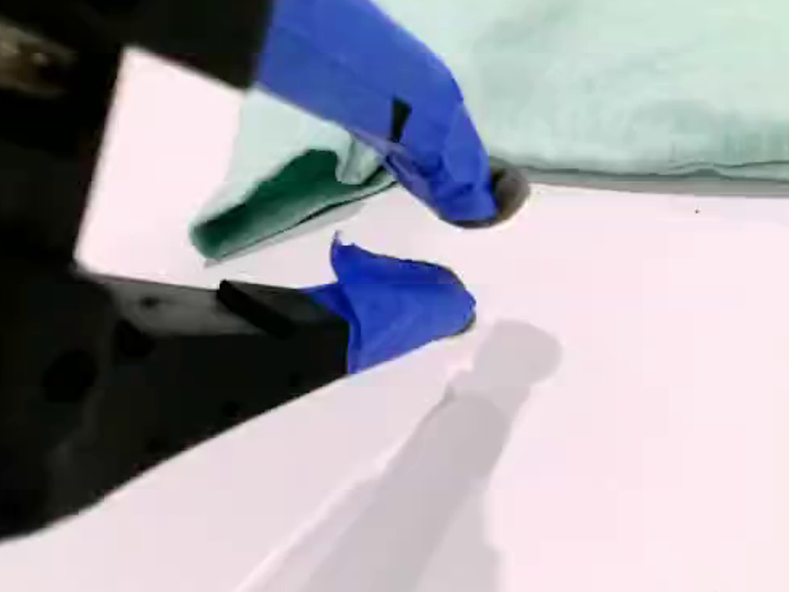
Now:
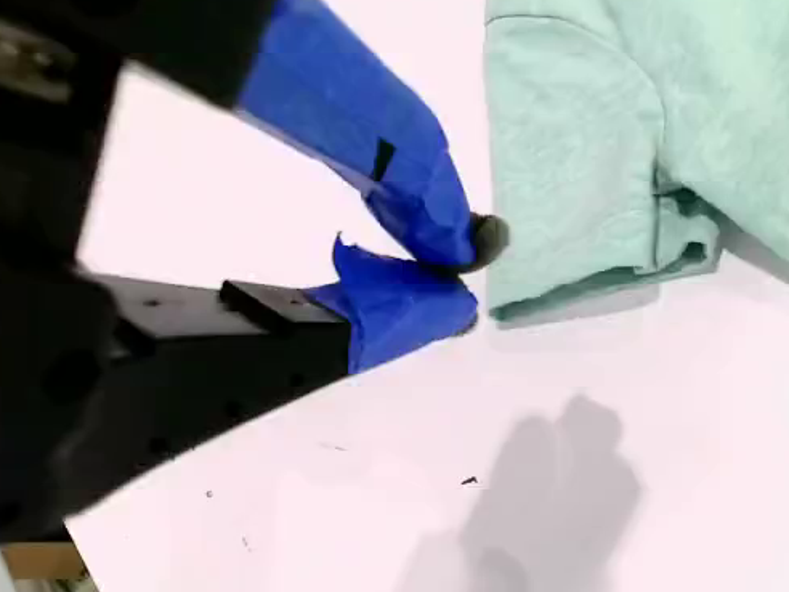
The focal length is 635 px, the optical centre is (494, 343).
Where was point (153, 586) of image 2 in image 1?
out of view
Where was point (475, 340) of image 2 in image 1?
[238, 264]
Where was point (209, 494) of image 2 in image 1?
out of view
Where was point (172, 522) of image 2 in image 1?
out of view
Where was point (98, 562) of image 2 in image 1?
out of view
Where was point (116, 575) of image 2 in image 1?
out of view
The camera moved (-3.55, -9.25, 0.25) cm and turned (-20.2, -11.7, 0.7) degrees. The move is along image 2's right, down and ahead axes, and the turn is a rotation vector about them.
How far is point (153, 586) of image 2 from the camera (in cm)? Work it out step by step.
In image 1: out of view, so can't triangulate
Estimated depth ≈ 24.0 cm
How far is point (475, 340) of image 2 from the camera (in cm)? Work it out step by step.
In image 1: (238, 264)
Lens distortion: small
With the camera's turn undone = (238, 264) rotated by (20.2, 11.7, -0.7) degrees = (358, 31)
Parallax in y = 31 - 340 = -309 px
Pixels from centre = 31 - 343 = -312 px
Depth = (focal length * move down - pixels from centre * move ahead) / parallax = (635 * (-9.25) - (-312) * 0.25) / (-309) = (-5873.75 - (-78)) / (-309) = -5795.75 / (-309) = 18.8 cm
